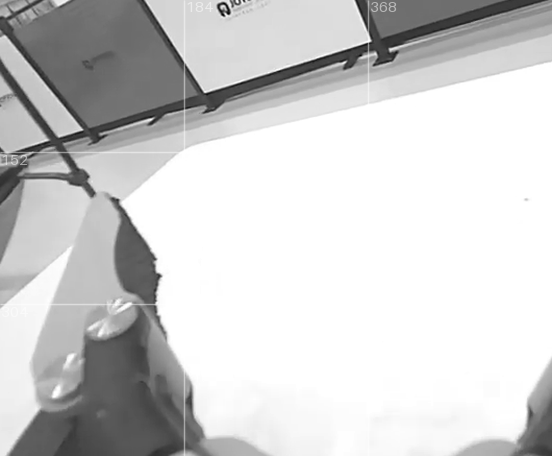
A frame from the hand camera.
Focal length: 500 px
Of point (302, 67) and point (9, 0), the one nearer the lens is point (302, 67).
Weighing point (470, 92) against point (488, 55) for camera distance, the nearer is point (470, 92).
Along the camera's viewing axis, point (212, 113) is 3.14 m out.
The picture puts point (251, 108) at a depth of 2.84 m.
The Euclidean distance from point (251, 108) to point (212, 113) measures 0.40 m.
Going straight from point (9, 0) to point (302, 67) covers 4.97 m.
